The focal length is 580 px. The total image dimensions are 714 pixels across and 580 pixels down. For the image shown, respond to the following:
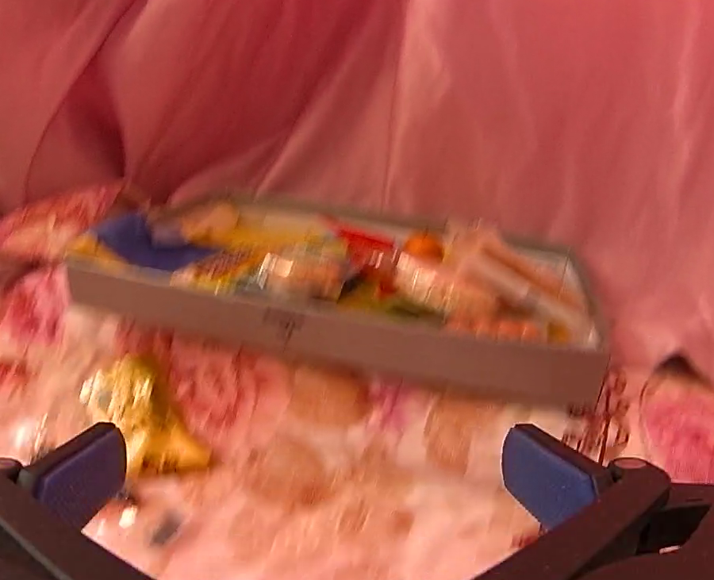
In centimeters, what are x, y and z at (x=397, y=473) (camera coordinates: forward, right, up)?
(32.4, 2.4, -10.4)

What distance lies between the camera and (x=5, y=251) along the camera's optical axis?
1.455 ft

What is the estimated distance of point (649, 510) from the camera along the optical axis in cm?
7.5

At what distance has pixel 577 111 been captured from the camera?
0.480 m

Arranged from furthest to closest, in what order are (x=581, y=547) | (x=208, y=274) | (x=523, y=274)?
(x=208, y=274)
(x=523, y=274)
(x=581, y=547)

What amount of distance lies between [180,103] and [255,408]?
1.112 feet

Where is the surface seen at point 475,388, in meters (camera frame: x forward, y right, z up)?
(0.311, 0.064, -0.053)

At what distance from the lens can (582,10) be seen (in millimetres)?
451

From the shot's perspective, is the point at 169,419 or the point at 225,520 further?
the point at 169,419

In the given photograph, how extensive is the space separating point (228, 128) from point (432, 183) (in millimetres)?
234

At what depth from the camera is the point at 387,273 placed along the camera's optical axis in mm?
399

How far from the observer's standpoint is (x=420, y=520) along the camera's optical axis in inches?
12.13

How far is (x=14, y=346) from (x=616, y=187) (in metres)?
0.532

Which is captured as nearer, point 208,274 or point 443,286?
point 443,286

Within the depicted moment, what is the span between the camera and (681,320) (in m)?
0.462

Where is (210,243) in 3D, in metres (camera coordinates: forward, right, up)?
(0.514, -0.131, 0.042)

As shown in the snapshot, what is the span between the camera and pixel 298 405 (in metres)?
0.349

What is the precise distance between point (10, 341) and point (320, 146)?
0.354 metres

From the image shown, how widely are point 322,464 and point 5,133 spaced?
39.7 centimetres

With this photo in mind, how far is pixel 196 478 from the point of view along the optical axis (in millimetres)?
327

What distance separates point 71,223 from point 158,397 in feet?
0.678

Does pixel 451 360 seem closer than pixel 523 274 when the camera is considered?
Yes

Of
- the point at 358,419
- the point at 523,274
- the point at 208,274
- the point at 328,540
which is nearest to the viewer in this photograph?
the point at 328,540
